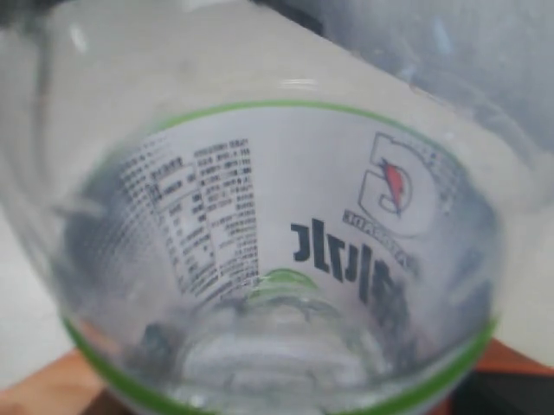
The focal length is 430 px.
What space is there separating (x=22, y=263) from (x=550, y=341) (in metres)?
0.444

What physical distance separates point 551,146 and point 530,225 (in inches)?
5.36

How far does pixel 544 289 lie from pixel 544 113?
0.855 feet

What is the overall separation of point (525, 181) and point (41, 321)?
479mm

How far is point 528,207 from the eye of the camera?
43.4cm

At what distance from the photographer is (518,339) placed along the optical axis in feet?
1.120

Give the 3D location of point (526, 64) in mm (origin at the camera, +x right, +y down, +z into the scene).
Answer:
(308, -155, 529)

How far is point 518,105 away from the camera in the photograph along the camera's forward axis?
550 millimetres

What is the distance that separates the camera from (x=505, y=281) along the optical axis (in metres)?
0.374

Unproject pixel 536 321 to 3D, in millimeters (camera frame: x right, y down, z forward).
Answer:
(213, 107, 352)

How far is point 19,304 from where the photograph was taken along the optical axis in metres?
0.351

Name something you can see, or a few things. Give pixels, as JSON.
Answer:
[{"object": "label", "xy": [260, 199]}]

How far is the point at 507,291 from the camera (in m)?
0.369

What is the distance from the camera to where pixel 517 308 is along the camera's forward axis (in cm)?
36.0

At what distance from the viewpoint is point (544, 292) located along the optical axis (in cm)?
37.0
